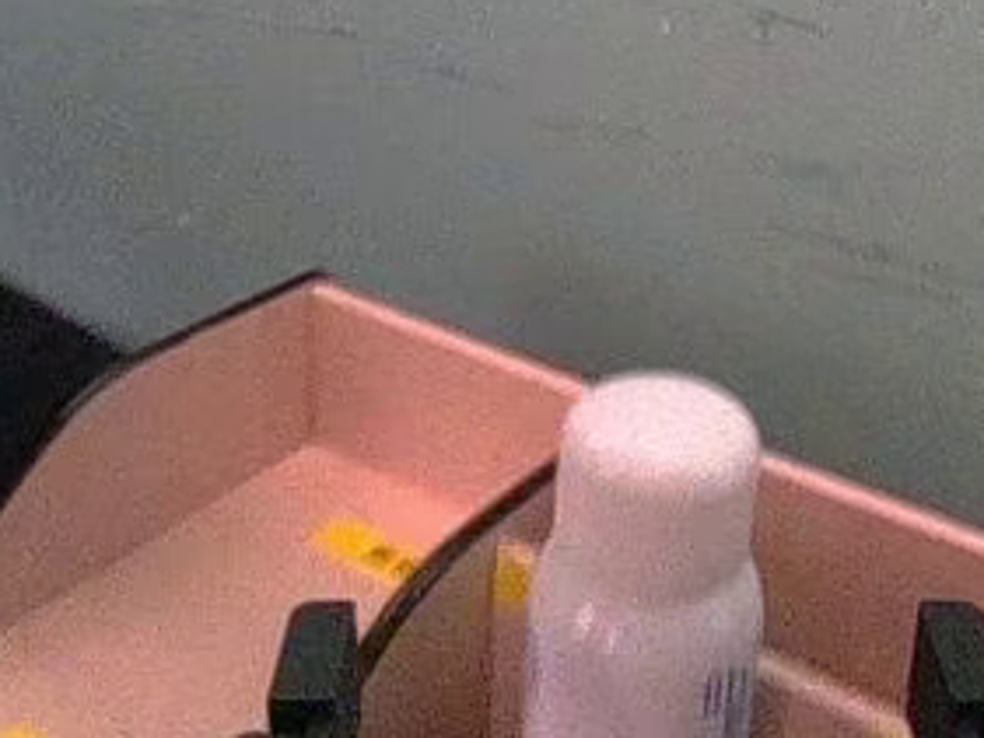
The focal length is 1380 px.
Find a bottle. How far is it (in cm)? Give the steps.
Position in the image: (646, 582)
Edge pixels: (530, 636), (757, 652)
Span in the image = sqrt((757 - 530)**2 + (652 - 636)**2) = 228 px
Actual span ~ 4.1 cm
Depth = focal length * actual span / span in the image = 1380 * 4.1 / 228 = 24.8 cm
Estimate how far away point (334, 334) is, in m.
0.405
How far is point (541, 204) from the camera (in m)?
0.457
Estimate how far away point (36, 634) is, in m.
0.339
